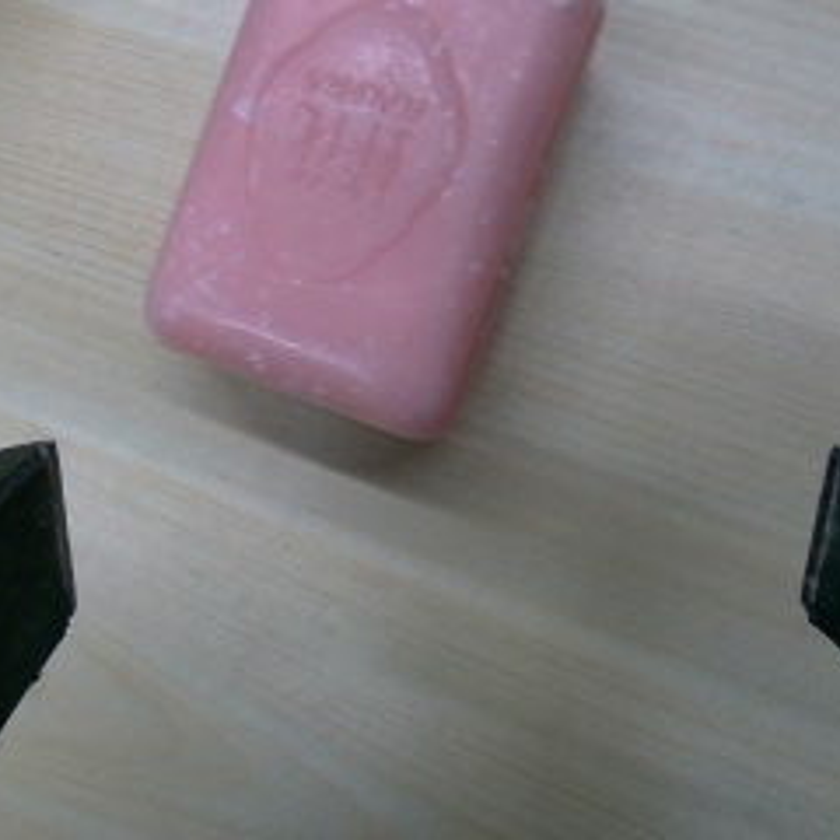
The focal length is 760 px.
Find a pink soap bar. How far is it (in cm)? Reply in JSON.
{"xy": [393, 99], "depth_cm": 11.4}
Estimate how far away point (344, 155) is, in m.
0.12
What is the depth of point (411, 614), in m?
0.14
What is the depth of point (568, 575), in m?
0.14
